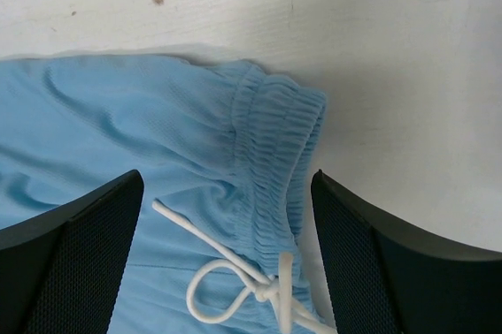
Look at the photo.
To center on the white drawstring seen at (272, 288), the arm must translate right.
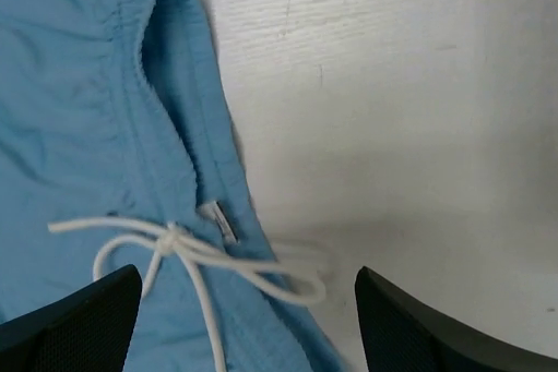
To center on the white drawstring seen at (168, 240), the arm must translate left.
